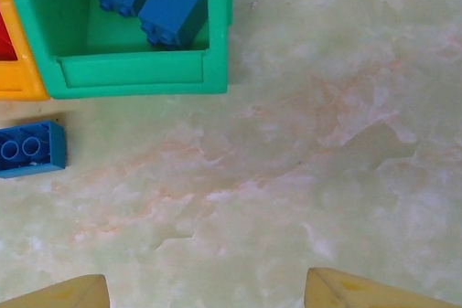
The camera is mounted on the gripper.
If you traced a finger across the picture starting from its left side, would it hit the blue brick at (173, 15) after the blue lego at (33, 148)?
yes
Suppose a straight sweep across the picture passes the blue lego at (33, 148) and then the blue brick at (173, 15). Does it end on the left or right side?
right
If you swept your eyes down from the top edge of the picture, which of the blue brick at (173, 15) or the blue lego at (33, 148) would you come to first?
the blue brick
